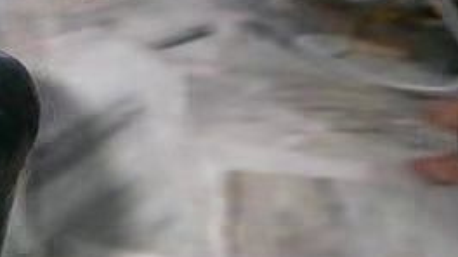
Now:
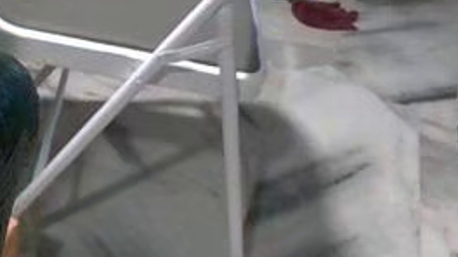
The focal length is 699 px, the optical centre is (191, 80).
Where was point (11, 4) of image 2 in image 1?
out of view
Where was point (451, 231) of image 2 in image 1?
[225, 153]
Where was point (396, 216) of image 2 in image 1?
[171, 151]
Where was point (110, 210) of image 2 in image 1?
out of view
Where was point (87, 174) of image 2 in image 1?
out of view
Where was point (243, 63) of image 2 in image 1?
out of view
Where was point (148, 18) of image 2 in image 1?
out of view
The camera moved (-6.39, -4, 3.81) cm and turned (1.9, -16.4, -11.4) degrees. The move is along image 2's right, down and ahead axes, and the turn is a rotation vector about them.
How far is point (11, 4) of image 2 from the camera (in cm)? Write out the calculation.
Match in image 1: out of view, so can't triangulate
Depth by eye ≈ 87.8 cm
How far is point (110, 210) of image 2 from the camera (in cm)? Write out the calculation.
Match in image 1: out of view, so can't triangulate
Depth by eye ≈ 114.7 cm
